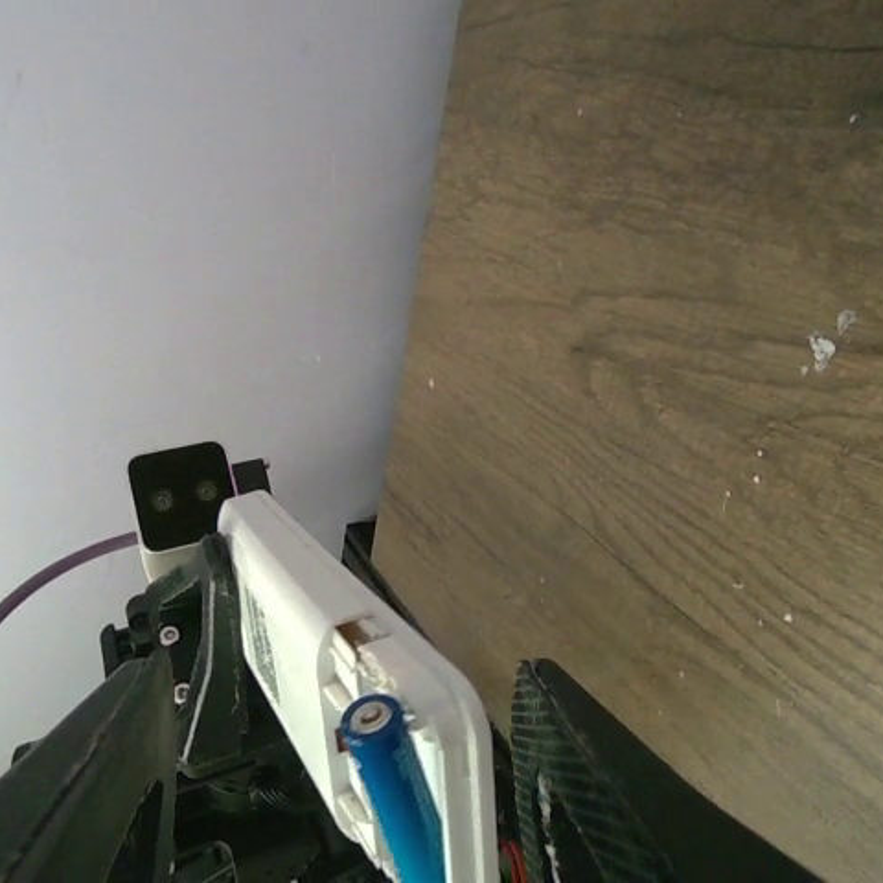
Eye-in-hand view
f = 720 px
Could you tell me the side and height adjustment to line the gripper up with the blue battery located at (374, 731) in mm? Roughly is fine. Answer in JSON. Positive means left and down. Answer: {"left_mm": 0, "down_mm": 18}
